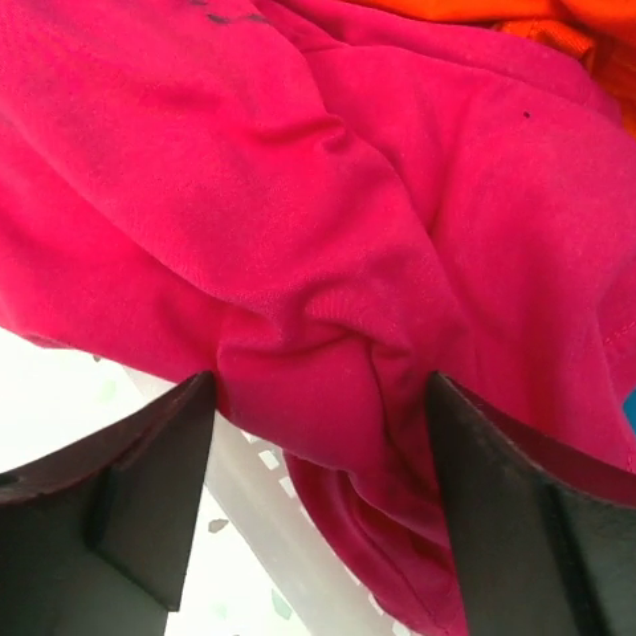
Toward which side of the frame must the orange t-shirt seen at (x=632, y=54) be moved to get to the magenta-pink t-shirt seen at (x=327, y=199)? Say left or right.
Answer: left
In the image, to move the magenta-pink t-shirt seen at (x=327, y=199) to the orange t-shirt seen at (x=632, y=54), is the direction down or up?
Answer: up
